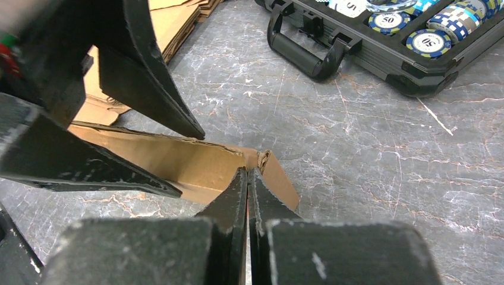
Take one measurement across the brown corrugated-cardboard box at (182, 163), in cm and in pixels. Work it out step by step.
True size ≈ 3.6 cm
Endpoints: (179, 189), (187, 138)
Apparent size = √((187 − 179)² + (189 − 138)²) = 52 px
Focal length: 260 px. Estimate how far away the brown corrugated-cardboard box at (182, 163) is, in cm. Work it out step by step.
Distance from the camera = focal length × true size ÷ apparent size = 260 × 3.6 ÷ 52 = 18.0 cm
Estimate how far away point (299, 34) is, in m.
0.40
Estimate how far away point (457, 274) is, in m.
0.21
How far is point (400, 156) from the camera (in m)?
0.27
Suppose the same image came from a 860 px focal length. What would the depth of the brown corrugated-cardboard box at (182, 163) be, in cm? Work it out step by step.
Distance from the camera = focal length × true size ÷ apparent size = 860 × 3.6 ÷ 52 = 59.5 cm
